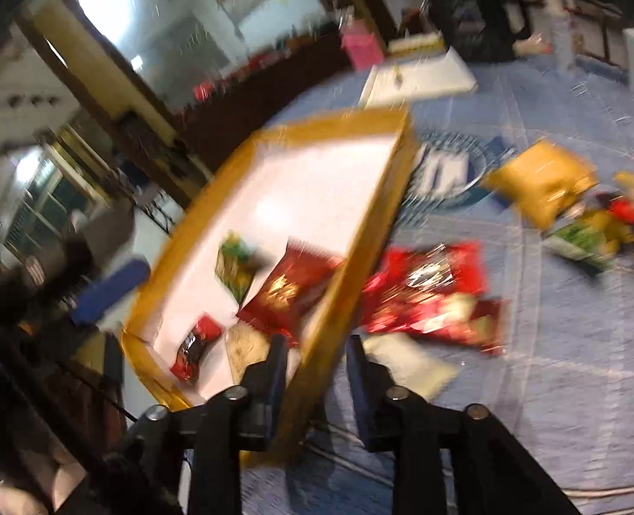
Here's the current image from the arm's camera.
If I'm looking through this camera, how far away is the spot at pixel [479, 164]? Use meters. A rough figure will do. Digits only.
0.20
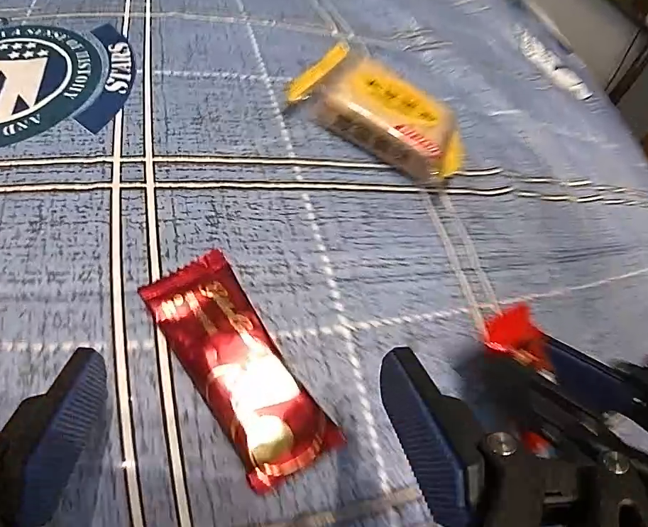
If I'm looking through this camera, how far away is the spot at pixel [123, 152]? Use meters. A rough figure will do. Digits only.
0.18
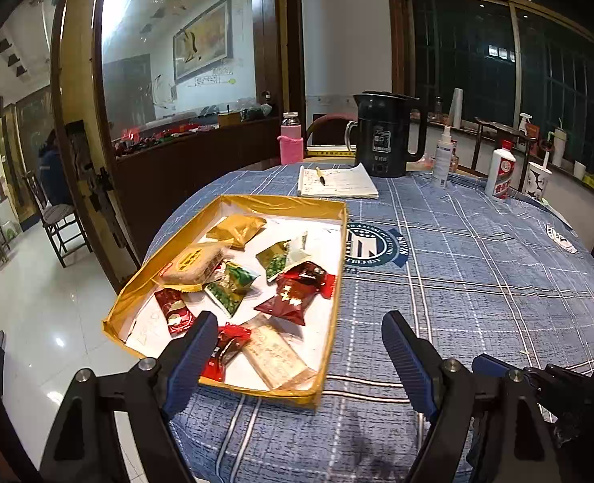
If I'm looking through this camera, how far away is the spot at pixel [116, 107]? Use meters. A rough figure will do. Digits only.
0.93
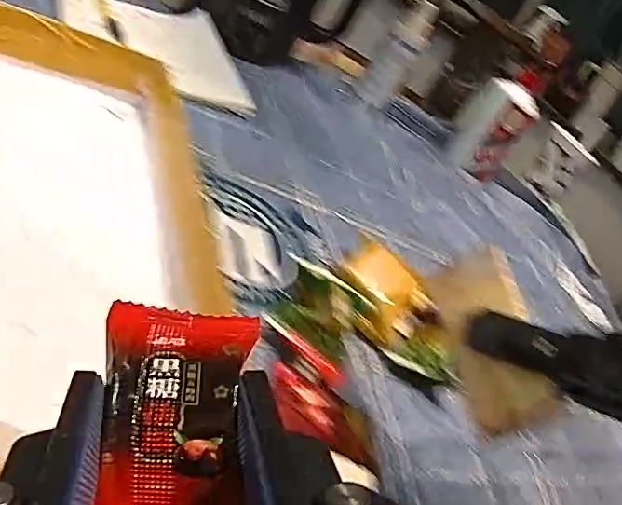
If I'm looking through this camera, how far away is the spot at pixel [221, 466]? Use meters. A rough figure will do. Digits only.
0.11
